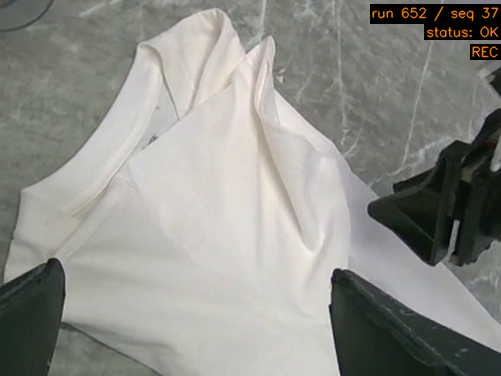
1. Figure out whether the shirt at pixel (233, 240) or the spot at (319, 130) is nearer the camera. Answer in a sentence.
The shirt at pixel (233, 240) is the nearer one.
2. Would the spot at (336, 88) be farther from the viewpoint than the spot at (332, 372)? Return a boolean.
true
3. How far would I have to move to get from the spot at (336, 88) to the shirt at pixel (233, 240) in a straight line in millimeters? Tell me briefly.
224 millimetres
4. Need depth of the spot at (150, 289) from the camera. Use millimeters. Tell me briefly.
Approximately 357 millimetres.
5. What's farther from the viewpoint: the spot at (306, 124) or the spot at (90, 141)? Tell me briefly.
the spot at (306, 124)
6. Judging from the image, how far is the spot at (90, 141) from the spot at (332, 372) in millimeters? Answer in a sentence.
My estimate is 288 millimetres.
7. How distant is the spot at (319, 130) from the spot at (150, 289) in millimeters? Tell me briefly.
Best guess: 249 millimetres.
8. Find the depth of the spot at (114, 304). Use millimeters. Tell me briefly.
About 334 millimetres.
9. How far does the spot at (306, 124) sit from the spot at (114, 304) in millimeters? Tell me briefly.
Roughly 250 millimetres in a straight line.
